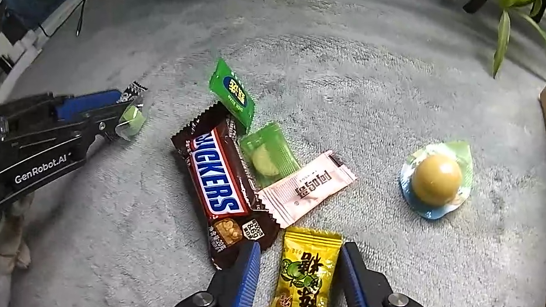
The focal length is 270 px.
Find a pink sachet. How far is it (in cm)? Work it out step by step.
Location: (307, 186)
Opposite edges: (296, 172), (318, 204)
Apparent size = sqrt((318 - 296)^2 + (204 - 172)^2) = 39 px
Physical size: about 2.0 cm
Depth = focal length * physical size / apparent size = 270 * 2.0 / 39 = 13.8 cm
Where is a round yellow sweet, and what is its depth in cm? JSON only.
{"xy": [435, 175], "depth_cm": 11.9}
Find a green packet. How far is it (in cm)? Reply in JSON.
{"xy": [231, 93], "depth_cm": 13.5}
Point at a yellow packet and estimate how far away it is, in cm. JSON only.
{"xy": [303, 284], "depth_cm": 11.4}
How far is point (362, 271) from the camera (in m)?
0.096
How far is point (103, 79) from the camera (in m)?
0.201
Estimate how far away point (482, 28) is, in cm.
18.6
